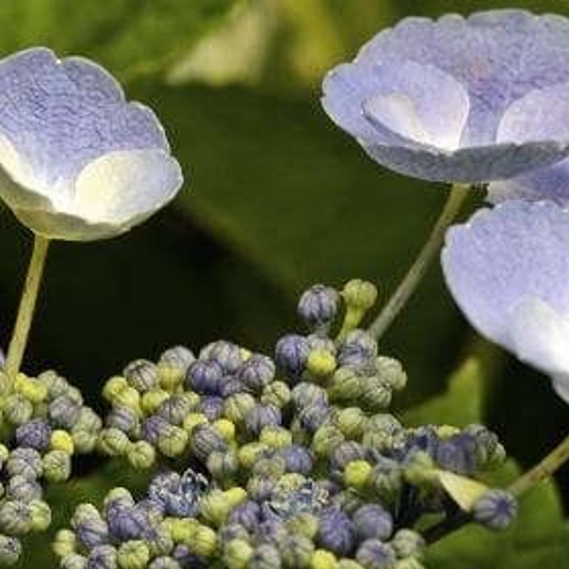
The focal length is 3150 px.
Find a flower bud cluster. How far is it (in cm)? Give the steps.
Position in the image: (278, 470)
Edges: (78, 510), (502, 453)
Size in the image = √((502 − 78)² + (510 − 453)²) = 428 px
True size ≈ 3.8 cm
Distance = focal length × true size / size in the image = 3150 × 3.8 / 428 = 28.0 cm
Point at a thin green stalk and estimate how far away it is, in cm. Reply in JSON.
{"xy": [25, 317], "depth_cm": 29.0}
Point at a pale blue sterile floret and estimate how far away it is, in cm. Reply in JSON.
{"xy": [494, 105], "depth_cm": 30.6}
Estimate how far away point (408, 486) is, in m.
0.278
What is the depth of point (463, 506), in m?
0.272
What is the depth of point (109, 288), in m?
0.442
